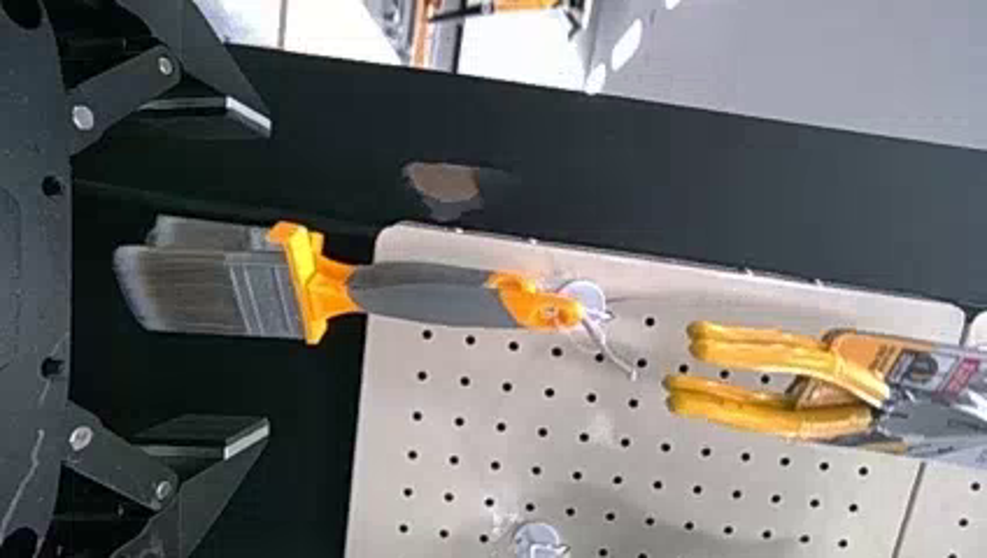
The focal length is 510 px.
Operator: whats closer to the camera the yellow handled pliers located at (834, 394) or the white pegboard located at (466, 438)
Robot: the yellow handled pliers
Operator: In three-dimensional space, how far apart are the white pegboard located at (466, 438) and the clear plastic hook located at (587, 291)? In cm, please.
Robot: 13.1 centimeters
